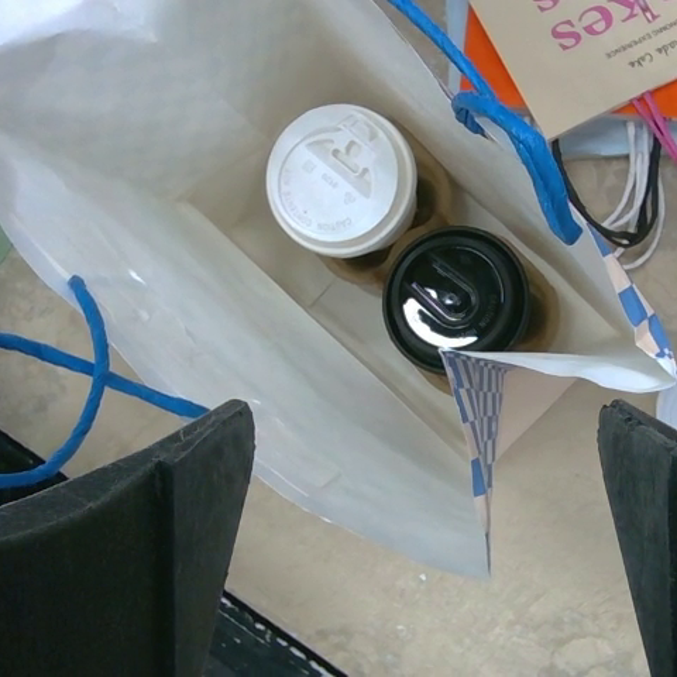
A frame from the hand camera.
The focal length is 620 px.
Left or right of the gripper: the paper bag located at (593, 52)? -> Right
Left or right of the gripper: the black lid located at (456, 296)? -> Right
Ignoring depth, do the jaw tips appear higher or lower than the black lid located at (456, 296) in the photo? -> Lower
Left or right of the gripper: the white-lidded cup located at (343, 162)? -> Left
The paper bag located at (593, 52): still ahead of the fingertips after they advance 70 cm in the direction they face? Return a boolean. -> False
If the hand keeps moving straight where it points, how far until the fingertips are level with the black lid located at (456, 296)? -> Approx. 16.0 cm
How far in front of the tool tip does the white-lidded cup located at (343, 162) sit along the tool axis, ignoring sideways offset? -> Approx. 22.2 cm
